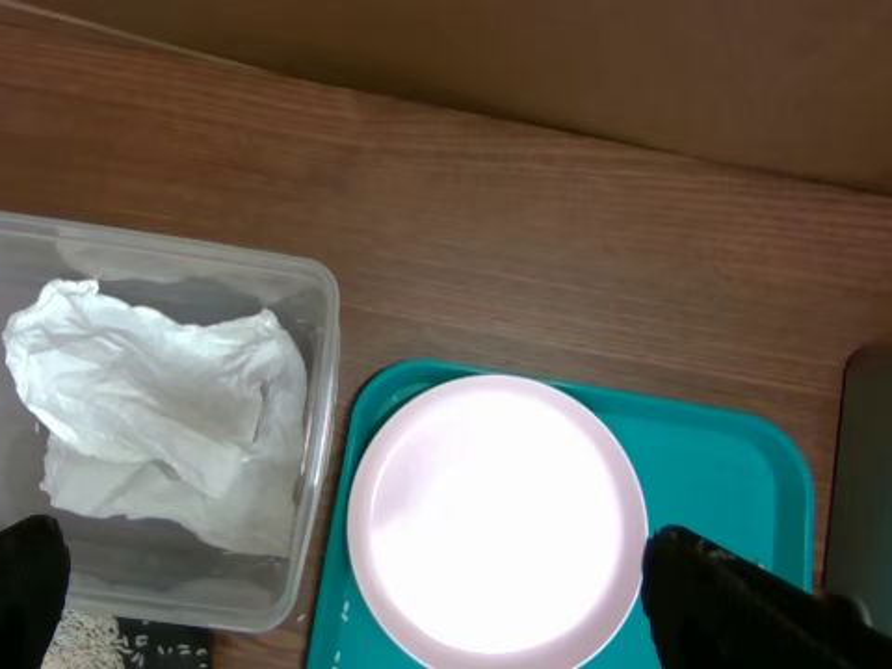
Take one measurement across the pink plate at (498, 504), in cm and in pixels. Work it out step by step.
Real span ≈ 18.8 cm
Edges: (348, 522), (645, 522)
Span in pixels = 645 - 348 = 297 px
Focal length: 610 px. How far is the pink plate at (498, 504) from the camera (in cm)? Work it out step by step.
Distance = focal length × real span / span in pixels = 610 × 18.8 / 297 = 38.6 cm
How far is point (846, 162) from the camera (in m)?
0.416
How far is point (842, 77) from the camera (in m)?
0.339
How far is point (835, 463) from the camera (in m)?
0.411
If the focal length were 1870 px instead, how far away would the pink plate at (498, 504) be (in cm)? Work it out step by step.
Distance = focal length × real span / span in pixels = 1870 × 18.8 / 297 = 118.4 cm
